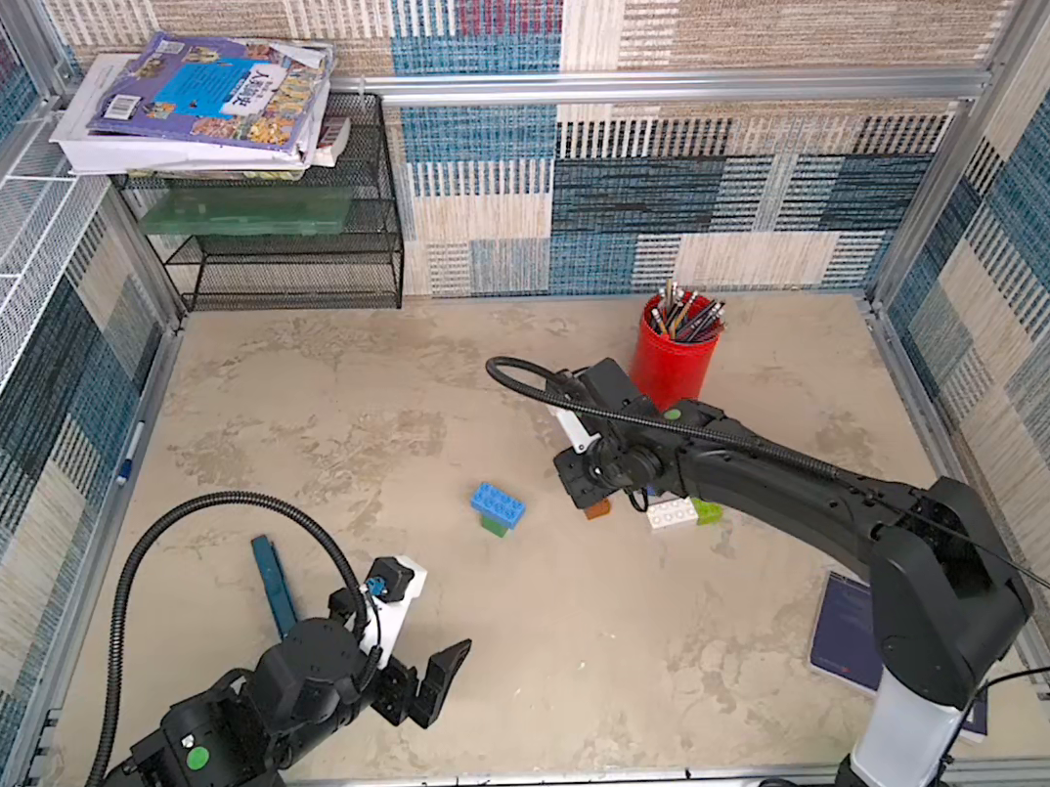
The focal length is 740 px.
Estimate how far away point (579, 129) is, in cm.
103.7
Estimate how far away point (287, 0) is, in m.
0.880
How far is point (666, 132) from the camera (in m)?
1.052
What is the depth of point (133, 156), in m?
0.805
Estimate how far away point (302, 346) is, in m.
1.181
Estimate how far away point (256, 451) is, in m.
1.055
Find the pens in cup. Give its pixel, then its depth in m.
(686, 316), 1.039 m
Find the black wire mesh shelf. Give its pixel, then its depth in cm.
(324, 234), 96.1 cm
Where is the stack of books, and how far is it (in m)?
(181, 107), 0.806 m
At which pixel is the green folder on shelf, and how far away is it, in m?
(160, 210), 1.004 m
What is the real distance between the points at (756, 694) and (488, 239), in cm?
74.2
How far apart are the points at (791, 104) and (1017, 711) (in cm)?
79.0
